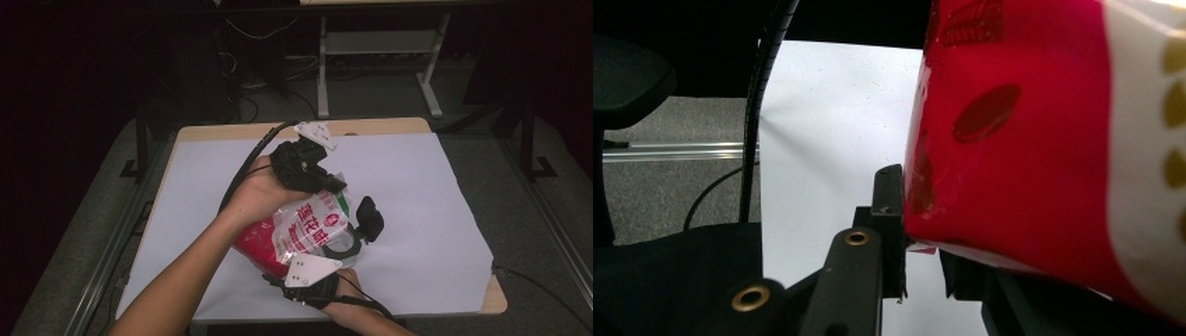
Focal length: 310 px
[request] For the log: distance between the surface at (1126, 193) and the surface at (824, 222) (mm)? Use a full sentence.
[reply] Measured point to point, the surface at (1126, 193) and the surface at (824, 222) are 168 millimeters apart.
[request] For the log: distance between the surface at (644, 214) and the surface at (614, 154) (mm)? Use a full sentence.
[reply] Measured point to point, the surface at (644, 214) and the surface at (614, 154) are 308 millimeters apart.
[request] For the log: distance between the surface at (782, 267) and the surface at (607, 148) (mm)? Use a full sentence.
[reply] Measured point to point, the surface at (782, 267) and the surface at (607, 148) are 1273 millimeters apart.
